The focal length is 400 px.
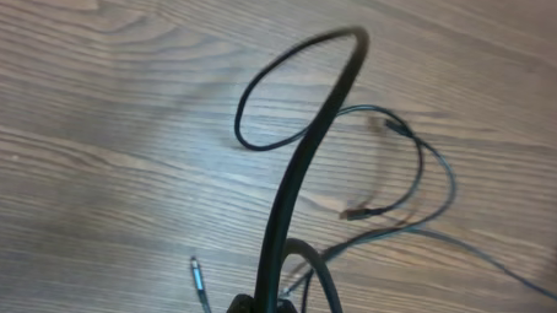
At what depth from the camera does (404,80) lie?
0.44 meters

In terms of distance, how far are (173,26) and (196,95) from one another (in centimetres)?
6.4

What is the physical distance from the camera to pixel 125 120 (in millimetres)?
348

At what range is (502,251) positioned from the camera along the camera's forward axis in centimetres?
47.5

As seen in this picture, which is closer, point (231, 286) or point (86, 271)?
point (86, 271)

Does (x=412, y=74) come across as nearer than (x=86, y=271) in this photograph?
No

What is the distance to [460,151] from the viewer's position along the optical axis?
0.46 meters

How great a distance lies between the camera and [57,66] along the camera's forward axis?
0.33 m

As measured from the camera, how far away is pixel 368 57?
42.4 cm

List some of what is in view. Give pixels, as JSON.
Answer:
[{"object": "cables", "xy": [284, 188]}]

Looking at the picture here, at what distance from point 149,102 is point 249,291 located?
0.20 meters

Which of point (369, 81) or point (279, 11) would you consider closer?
point (279, 11)

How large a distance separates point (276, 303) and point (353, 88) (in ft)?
1.17

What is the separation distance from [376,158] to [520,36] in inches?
9.70

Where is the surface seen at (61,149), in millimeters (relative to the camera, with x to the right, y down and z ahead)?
(-183, -6, 332)

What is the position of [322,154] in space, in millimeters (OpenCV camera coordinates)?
(43, -2, 405)

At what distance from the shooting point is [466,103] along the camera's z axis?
1.514ft

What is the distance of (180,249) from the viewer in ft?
1.18
